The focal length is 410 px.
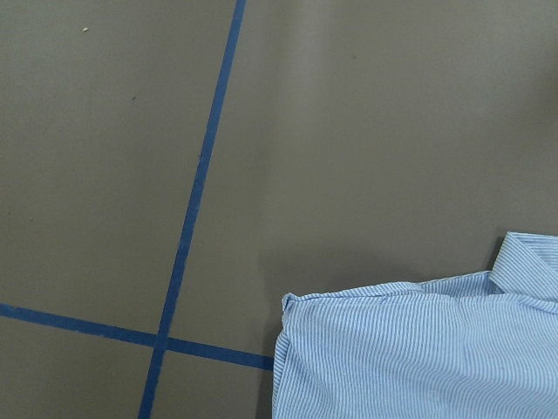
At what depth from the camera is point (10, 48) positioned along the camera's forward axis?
0.409 metres

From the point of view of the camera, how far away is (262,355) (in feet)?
1.067

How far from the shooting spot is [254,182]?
36.0 cm

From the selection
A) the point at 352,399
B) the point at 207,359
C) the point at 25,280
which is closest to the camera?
the point at 352,399

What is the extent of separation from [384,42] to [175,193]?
0.799 feet

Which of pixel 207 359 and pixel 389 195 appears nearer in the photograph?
pixel 207 359

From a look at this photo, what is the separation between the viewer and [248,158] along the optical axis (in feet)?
1.202

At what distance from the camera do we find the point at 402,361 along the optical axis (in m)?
0.300

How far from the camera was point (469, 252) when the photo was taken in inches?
13.24

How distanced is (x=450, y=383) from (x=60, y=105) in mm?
418

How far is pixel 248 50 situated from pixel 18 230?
0.269m

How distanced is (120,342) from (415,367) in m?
0.234

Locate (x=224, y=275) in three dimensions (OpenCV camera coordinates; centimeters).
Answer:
(-4.6, 5.4, 34.2)

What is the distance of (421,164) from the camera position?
0.357 metres

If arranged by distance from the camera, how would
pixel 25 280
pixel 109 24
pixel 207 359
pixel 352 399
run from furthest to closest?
pixel 109 24 > pixel 25 280 > pixel 207 359 > pixel 352 399

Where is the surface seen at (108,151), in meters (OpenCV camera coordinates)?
(-0.158, -0.056, 0.375)

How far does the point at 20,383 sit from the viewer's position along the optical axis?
0.330m

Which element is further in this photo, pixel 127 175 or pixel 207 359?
pixel 127 175

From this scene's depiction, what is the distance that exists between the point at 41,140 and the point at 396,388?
14.91 inches

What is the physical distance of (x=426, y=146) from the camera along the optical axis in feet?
1.182

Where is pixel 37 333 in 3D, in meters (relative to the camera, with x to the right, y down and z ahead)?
(-0.203, 0.101, 0.339)

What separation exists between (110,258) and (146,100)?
0.498ft

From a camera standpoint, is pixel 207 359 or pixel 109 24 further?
pixel 109 24
